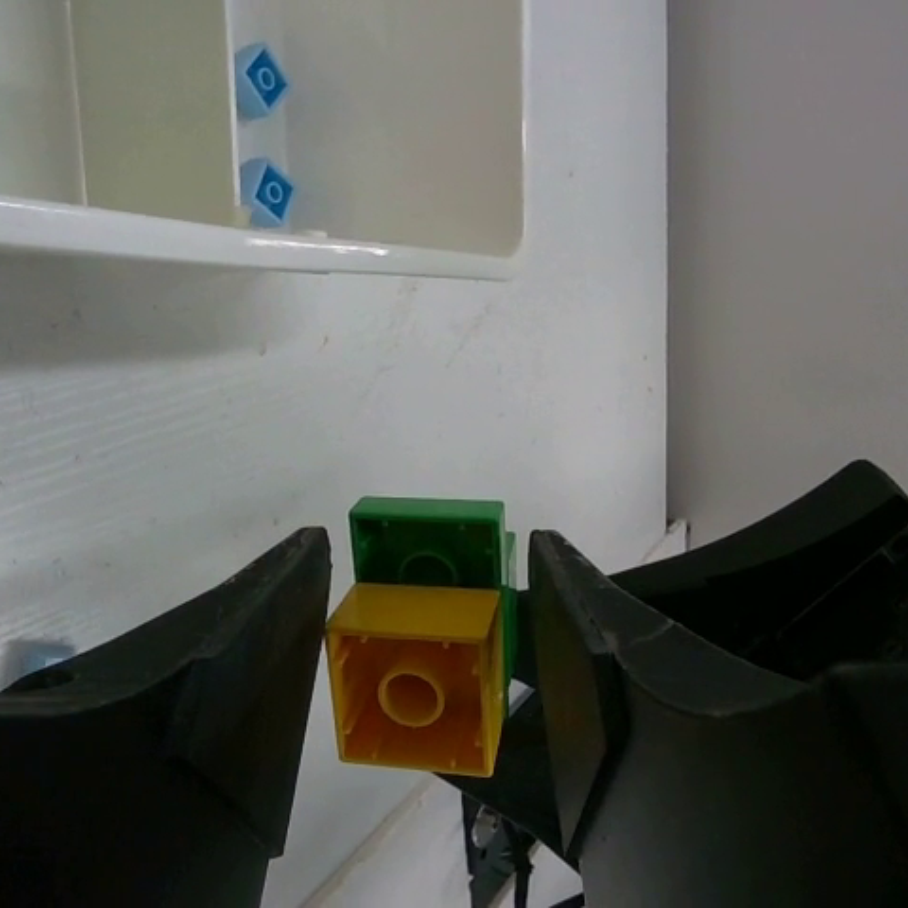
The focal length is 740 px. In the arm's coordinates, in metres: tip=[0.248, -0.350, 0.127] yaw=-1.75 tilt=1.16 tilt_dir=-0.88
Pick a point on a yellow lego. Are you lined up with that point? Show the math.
Yellow lego: pixel (415, 651)
Spot straight below the gripper: (422, 542)
Error right in the image: about -0.011 m
Error up in the image: about -0.018 m
Image right, in the arm's axes = (cos(yaw), sin(yaw)) = (cos(-1.75), sin(-1.75)) = (-0.178, -0.984)
Image up, in the arm's axes = (-sin(yaw), cos(yaw)) = (0.984, -0.178)
Move = error right * image right + error up * image up = -0.011 * (-0.178, -0.984) + (-0.018) * (0.984, -0.178) = (-0.016, 0.014) m
Goal = tip + move = (0.248, -0.350) + (-0.016, 0.014) = (0.232, -0.336) m
Length of the move = sqrt((-0.016)^2 + 0.014^2) = 0.021 m
Lined up (within 0.02 m)? 0.021 >= 0.02, so no
